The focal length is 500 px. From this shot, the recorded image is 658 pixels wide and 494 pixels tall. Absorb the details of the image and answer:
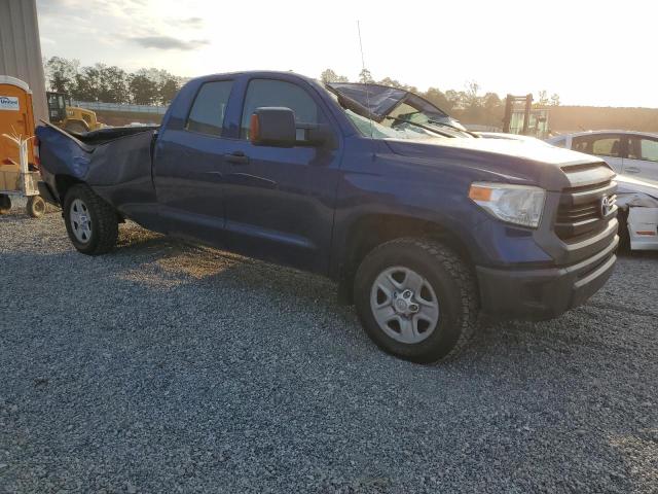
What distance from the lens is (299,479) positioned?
85.6 inches

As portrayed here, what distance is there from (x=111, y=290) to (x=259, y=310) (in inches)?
55.3

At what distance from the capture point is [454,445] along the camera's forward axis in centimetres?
244

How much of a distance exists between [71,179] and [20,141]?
2834 mm

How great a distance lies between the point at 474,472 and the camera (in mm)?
2248

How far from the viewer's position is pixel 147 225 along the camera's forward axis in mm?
4969

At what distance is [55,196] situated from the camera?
5.84 metres

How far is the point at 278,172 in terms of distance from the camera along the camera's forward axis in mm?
3717

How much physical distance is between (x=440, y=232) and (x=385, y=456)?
4.85ft

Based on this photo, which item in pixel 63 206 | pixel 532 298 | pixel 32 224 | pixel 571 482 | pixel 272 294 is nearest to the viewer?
pixel 571 482

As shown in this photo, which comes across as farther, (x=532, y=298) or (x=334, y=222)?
(x=334, y=222)

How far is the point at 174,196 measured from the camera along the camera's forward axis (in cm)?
453

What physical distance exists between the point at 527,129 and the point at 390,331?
13.7 m

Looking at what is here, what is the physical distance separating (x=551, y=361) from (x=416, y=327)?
98 cm

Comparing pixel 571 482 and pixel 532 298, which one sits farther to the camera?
pixel 532 298

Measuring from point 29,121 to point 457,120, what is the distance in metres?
7.91

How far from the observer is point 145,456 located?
89.7 inches

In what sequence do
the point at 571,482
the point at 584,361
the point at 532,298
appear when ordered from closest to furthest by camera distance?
the point at 571,482 < the point at 532,298 < the point at 584,361

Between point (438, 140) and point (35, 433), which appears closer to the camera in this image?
point (35, 433)

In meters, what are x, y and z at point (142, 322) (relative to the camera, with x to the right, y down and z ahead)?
(-1.39, 0.56, 3.76)

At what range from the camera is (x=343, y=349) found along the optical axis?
3.45 meters

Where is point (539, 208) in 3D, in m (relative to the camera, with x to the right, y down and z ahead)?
(1.18, -0.22, 2.82)

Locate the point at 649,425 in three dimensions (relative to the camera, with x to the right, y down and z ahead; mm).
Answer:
(1693, 943, 2660)
